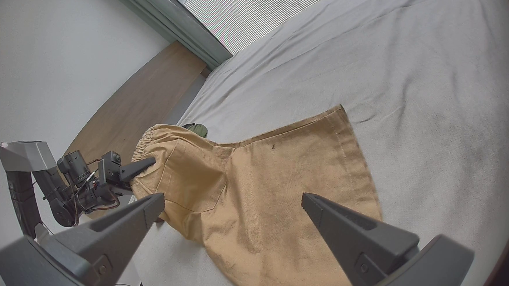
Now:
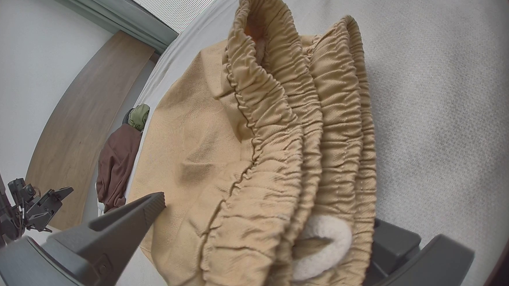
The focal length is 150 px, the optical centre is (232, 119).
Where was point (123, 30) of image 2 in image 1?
[180, 41]
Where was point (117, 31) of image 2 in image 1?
[174, 41]
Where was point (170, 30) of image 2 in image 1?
[224, 49]
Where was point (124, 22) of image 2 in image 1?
[181, 33]
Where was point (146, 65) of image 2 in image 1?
[196, 78]
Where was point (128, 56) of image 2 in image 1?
[181, 67]
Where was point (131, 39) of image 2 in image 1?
[186, 51]
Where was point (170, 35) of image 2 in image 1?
[223, 53]
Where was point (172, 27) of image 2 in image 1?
[226, 46]
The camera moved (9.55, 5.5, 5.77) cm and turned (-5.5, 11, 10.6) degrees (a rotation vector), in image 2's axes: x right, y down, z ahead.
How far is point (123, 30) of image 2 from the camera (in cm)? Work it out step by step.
Same point in image 1: (180, 41)
Lens distortion: too large to triangulate
Depth by eye ≈ 100.2 cm
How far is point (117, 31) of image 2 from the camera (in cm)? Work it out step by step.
Same point in image 1: (174, 41)
Lens distortion: too large to triangulate
Depth by eye ≈ 99.1 cm
